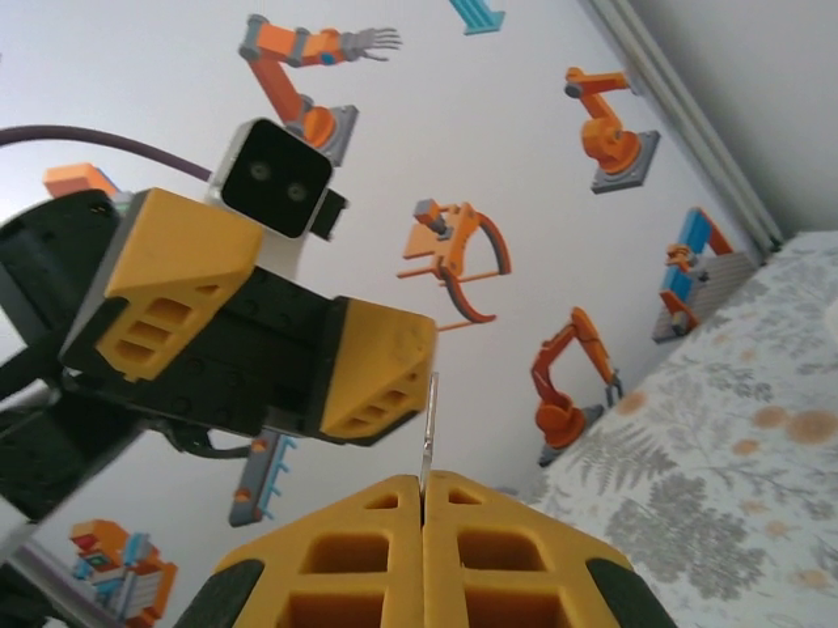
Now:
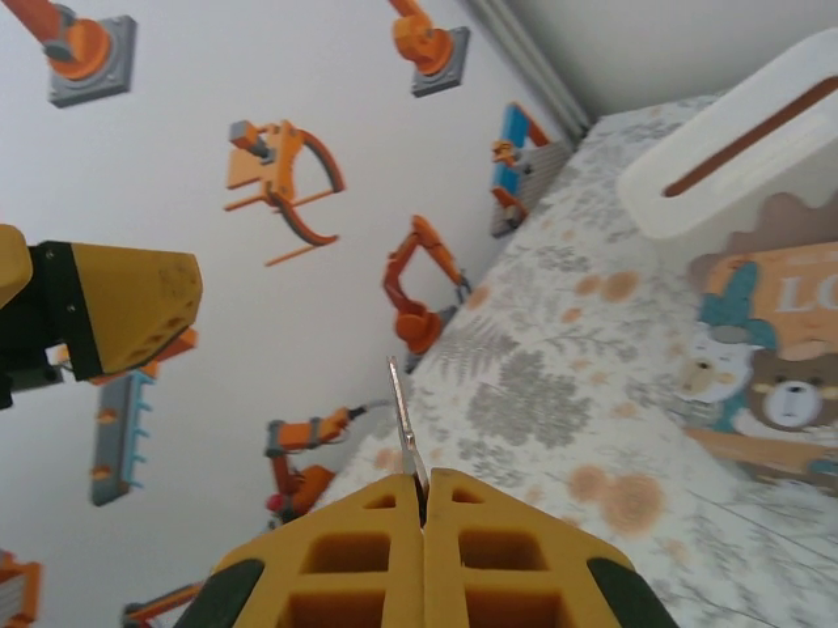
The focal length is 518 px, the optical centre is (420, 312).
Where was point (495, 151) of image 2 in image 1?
[670, 254]
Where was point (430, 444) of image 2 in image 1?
hidden
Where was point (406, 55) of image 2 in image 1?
[591, 154]
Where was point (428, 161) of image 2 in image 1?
[598, 256]
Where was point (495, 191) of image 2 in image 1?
[664, 295]
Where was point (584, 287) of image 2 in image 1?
[764, 418]
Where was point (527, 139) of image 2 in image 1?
[706, 245]
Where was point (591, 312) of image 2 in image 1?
[771, 448]
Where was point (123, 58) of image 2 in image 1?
[341, 138]
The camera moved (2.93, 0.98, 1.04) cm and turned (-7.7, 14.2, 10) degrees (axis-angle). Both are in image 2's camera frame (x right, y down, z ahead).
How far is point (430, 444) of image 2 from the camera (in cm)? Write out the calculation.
Match in image 1: hidden, so can't triangulate
Estimated depth ≈ 57.6 cm
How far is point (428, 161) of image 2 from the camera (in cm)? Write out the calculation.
Match in image 1: (598, 256)
Lens distortion: small
Without the rotation = (598, 256) rotated by (7.7, -14.2, -10) degrees = (448, 170)
Shift in x = 448 - 428 = 20 px
Pixels from centre = 448 - 420 = 28 px
Depth = (focal length · move right - pixels from centre · move ahead) / shift = (518 · 2.93 - 28 · 1.04) / 20 = (1517.74 - 29.12) / 20 = 1488.62 / 20 = 74.4 cm
